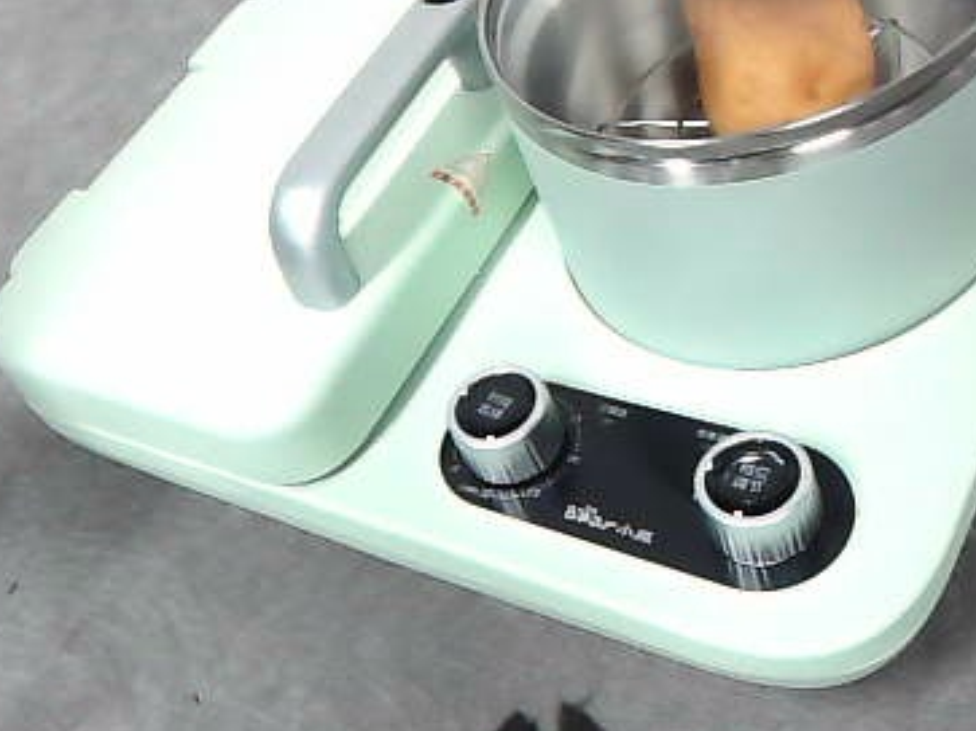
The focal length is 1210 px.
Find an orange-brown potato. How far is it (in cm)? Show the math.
Location: (778, 22)
Endpoints: (698, 49), (864, 15)
Span in the image = sqrt((864 - 698)^2 + (49 - 15)^2) = 169 px
Actual span: about 4.8 cm
Distance from the camera = focal length * actual span / span in the image = 1210 * 4.8 / 169 = 34.4 cm
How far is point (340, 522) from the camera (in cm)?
39.6
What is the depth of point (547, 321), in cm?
41.3
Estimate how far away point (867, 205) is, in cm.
32.2
